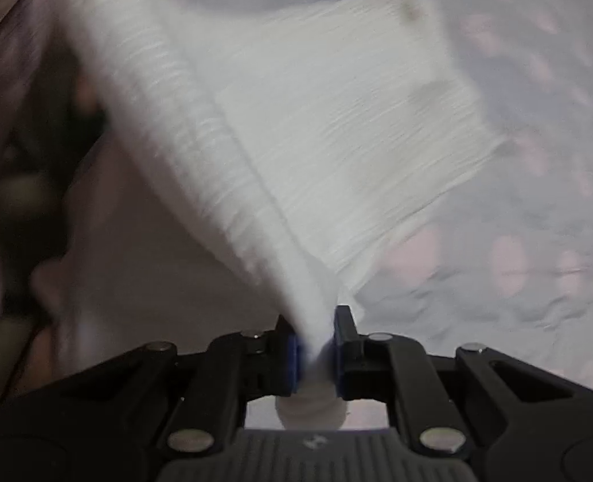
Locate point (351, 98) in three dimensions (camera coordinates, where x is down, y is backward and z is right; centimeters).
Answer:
(-12.2, -35.4, 4.7)

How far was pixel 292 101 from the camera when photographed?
325 mm

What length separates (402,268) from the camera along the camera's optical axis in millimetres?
394

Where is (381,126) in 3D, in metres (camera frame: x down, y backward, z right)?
(-0.101, -0.367, 0.075)

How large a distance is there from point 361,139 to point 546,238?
325mm

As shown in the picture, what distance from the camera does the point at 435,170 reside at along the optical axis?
0.414 metres

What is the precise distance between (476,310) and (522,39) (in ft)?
1.506

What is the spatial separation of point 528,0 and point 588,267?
49.7cm

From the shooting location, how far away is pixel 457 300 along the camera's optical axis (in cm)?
41.7

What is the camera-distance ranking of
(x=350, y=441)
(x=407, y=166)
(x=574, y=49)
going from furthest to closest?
(x=574, y=49), (x=407, y=166), (x=350, y=441)

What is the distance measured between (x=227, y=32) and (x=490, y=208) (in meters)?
0.340

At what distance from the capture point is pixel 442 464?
0.175ft

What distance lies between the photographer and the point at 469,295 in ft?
1.396

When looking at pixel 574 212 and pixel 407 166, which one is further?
pixel 574 212

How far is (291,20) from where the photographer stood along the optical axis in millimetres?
355

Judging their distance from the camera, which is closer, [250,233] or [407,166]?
[250,233]

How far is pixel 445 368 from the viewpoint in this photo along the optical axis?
0.084m

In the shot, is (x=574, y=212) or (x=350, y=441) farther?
(x=574, y=212)

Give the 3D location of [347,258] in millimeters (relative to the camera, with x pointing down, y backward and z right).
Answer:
(14, -341, 40)

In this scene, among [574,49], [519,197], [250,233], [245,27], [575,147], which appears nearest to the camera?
[250,233]

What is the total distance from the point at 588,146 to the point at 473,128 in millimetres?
331

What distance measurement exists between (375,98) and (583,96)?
557 millimetres

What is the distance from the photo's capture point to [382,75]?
378mm
